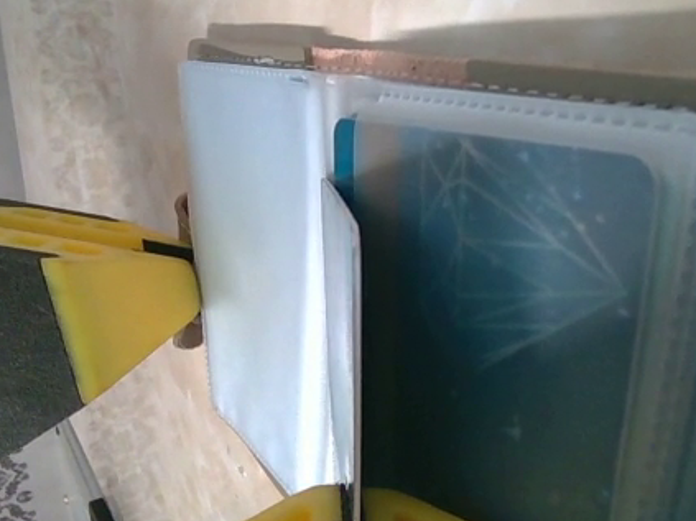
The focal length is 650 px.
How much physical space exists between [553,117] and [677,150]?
0.01m

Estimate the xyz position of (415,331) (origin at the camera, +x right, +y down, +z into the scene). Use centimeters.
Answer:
(1.0, 1.1, 10.1)

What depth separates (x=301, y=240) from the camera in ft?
0.41

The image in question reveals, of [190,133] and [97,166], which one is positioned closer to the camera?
[190,133]

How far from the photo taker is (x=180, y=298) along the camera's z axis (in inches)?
6.62

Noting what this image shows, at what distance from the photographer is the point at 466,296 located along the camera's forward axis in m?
0.09

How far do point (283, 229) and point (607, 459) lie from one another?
0.08 metres

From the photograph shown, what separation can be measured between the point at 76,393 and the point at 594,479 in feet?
0.39

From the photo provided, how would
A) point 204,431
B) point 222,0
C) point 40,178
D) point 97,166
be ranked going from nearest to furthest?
point 222,0
point 204,431
point 97,166
point 40,178

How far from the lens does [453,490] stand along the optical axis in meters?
0.10

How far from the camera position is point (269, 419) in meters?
0.15

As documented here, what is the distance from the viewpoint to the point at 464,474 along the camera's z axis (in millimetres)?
94

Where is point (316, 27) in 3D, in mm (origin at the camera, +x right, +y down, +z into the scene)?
(-6, -43, 121)

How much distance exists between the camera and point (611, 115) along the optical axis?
0.226 feet

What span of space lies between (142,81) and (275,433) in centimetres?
13.0

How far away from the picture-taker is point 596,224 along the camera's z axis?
0.07 meters

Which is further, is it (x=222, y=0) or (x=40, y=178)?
(x=40, y=178)

